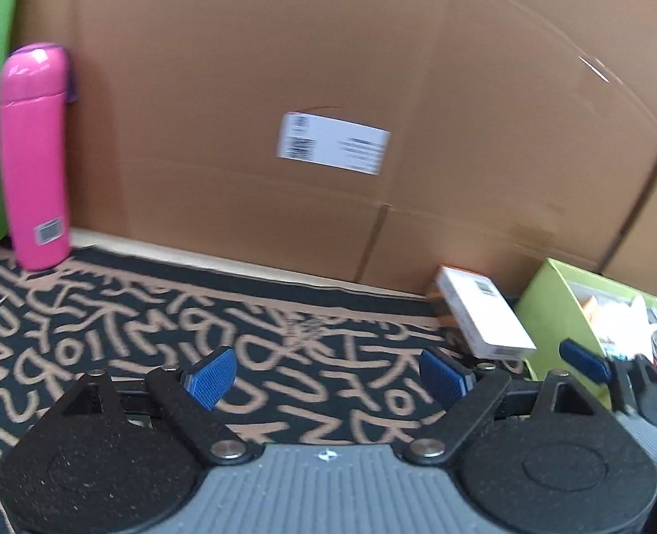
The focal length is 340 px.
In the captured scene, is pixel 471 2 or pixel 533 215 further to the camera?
pixel 533 215

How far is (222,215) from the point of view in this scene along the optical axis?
29.3cm

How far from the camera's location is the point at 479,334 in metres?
0.26

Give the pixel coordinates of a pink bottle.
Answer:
(36, 155)

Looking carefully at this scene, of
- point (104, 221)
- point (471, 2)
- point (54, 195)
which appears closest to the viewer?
point (471, 2)

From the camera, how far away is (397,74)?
222mm

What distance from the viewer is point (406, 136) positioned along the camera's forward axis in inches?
9.95

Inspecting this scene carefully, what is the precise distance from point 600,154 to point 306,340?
1.156ft

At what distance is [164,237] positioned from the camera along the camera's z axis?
30.6 cm

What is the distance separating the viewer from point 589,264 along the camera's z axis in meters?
0.34

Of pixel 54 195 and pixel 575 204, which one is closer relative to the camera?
pixel 54 195

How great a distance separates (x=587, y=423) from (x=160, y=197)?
1.080 ft

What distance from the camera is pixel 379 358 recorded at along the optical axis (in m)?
0.27

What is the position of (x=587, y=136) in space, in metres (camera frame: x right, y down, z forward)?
(0.258, -0.131, 0.244)

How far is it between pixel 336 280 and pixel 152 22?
294mm

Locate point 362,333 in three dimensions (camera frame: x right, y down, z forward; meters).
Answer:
(0.029, 0.056, 0.283)

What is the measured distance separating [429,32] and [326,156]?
0.433ft

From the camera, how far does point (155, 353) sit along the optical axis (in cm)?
22.6
